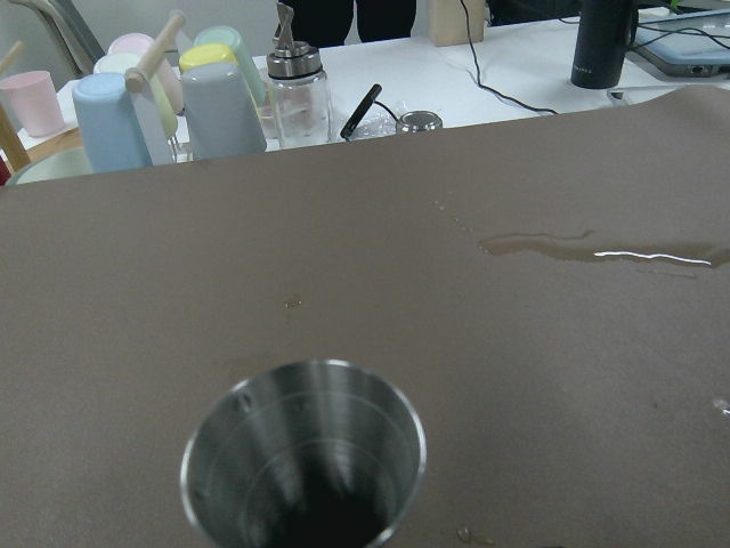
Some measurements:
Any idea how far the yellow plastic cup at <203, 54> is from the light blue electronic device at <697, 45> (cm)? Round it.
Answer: 75 cm
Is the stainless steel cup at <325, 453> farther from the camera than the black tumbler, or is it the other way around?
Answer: the black tumbler
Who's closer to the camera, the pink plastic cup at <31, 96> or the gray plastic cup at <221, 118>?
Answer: the gray plastic cup
